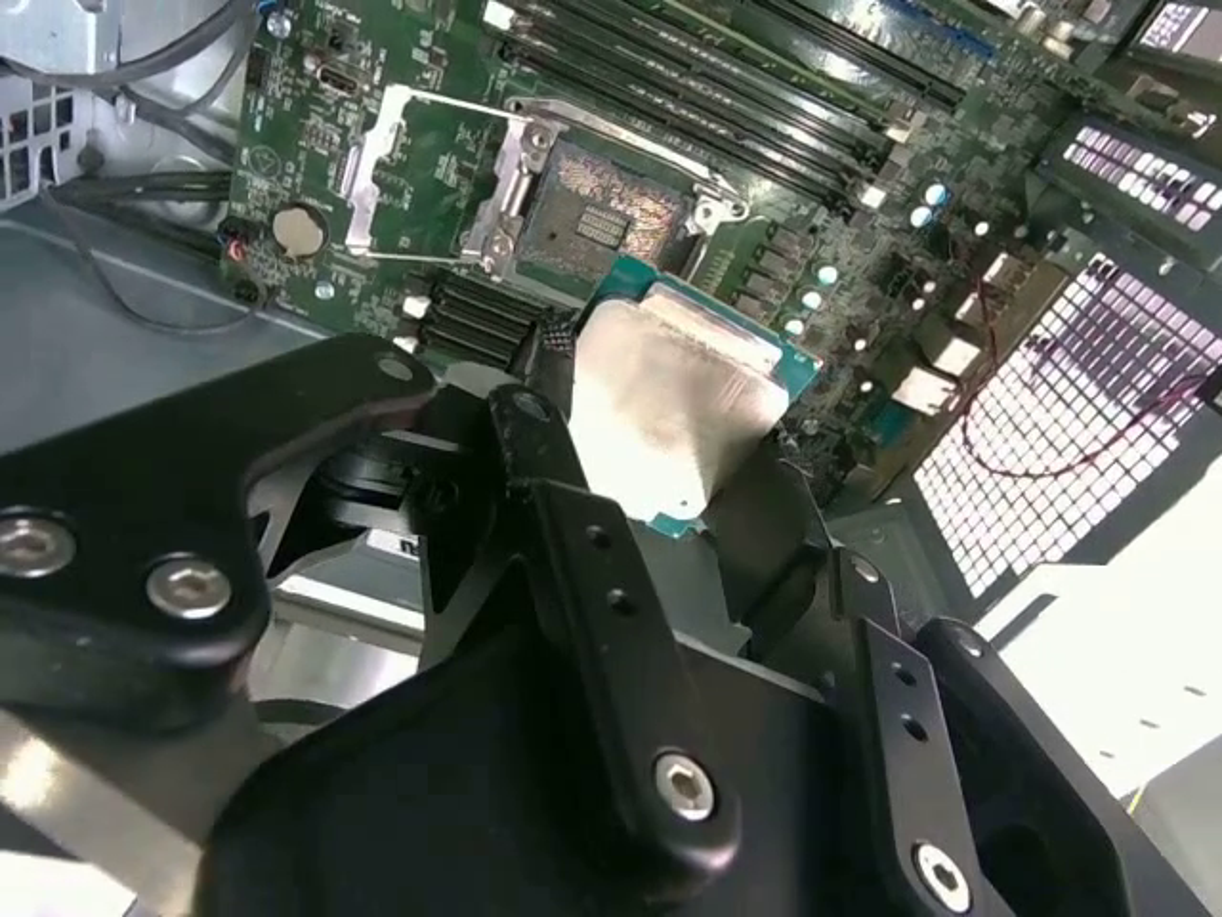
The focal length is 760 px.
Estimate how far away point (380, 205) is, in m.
0.305
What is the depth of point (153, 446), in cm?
7.1
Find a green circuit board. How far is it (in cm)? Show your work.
Location: (829, 109)
Edge pixels: (261, 40), (977, 272)
Size in pixels = √((977 − 261)² + (272 − 40)²) = 753 px
Real size ≈ 29.0 cm
Depth = focal length × real size ÷ size in pixels = 760 × 29.0 ÷ 753 = 29.3 cm
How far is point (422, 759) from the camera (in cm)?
6.1
